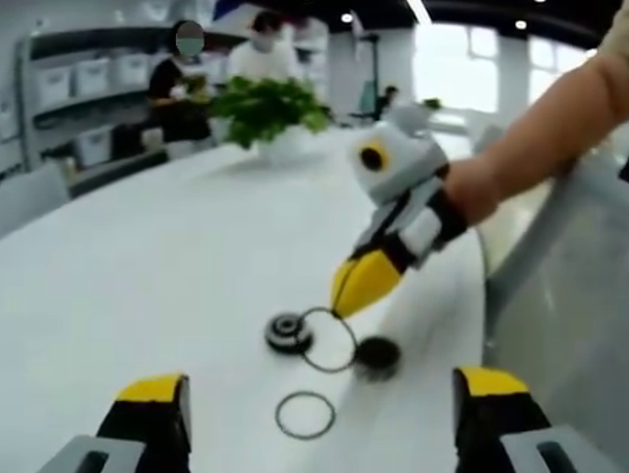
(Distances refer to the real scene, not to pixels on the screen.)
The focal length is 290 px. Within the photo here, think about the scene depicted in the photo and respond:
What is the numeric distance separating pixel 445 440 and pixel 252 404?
0.499ft

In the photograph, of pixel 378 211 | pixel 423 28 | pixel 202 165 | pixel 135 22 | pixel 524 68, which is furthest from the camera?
pixel 423 28

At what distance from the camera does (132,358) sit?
0.782ft

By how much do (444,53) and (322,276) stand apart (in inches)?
201.84

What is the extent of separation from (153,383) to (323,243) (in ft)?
1.181

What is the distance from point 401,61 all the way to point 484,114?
1.644 meters

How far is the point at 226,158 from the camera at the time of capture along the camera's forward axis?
109.8 centimetres

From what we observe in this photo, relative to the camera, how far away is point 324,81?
419.6 centimetres

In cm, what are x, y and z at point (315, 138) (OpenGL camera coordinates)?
(0.3, 49.7, -143.3)

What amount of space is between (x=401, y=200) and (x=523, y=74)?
5.223m

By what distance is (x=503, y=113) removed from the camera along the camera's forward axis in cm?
376.7

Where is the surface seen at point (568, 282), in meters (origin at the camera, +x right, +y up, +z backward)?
(0.260, -0.046, -0.216)

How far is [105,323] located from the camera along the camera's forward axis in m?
0.280

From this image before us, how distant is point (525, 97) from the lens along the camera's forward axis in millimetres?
3484

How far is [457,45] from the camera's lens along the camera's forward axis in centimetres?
369.6

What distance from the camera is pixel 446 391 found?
0.202 metres

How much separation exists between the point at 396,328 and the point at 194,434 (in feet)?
0.692

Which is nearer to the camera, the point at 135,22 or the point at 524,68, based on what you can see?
the point at 135,22

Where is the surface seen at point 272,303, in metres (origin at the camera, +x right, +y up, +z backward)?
(-0.047, -0.074, -0.321)

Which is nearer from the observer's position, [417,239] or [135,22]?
[417,239]

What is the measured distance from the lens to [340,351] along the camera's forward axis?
0.254 m

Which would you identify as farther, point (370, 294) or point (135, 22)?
point (135, 22)

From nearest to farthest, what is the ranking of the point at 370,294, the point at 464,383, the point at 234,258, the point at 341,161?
1. the point at 464,383
2. the point at 370,294
3. the point at 234,258
4. the point at 341,161
